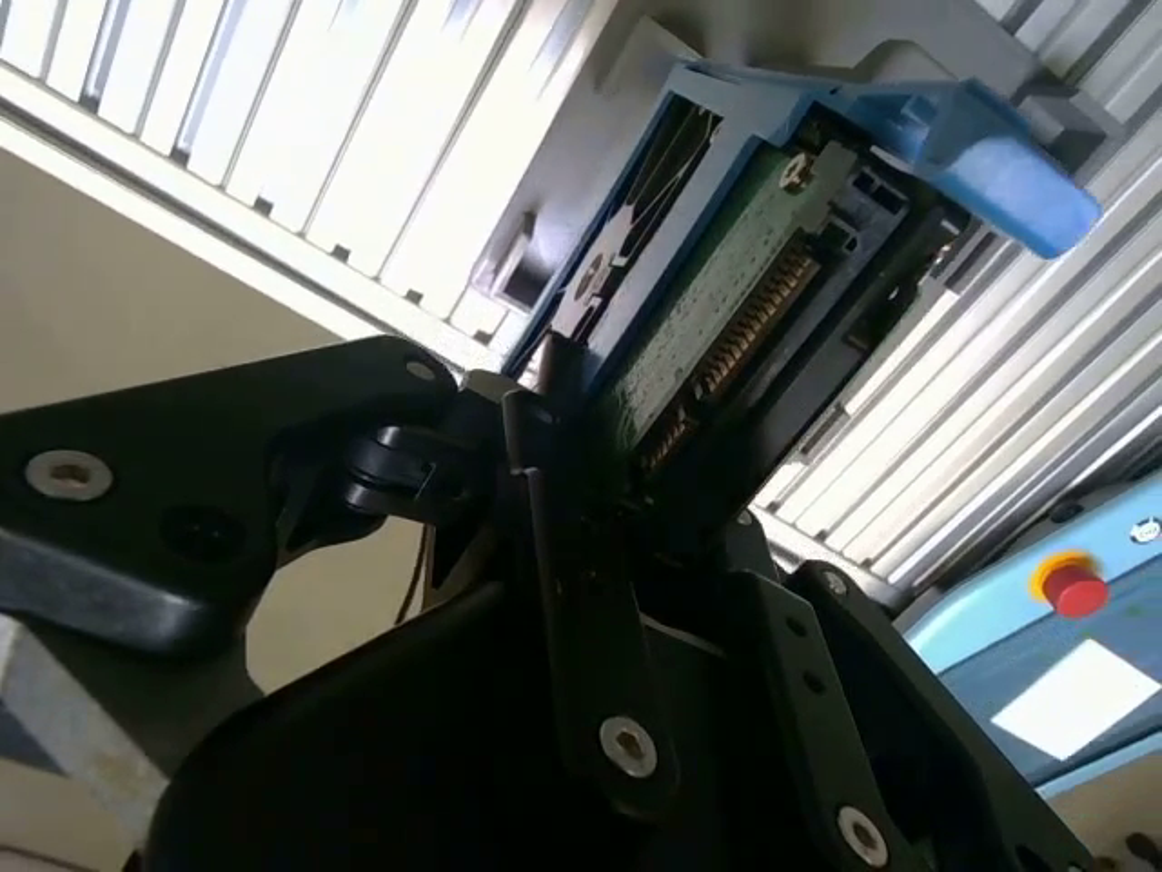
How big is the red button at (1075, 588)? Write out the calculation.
Actual size ≈ 3.0 cm
Opposite edges: (1064, 566), (1088, 615)
Apparent size = sqrt((1088 - 1064)^2 + (615 - 566)^2) = 55 px
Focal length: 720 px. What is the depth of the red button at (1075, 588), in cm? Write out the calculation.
Depth = focal length * actual size / apparent size = 720 * 3.0 / 55 = 39.3 cm
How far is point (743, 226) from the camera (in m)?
0.108
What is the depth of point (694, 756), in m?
0.075
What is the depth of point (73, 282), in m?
0.355
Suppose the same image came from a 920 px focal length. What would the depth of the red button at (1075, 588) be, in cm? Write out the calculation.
Depth = focal length * actual size / apparent size = 920 * 3.0 / 55 = 50.2 cm
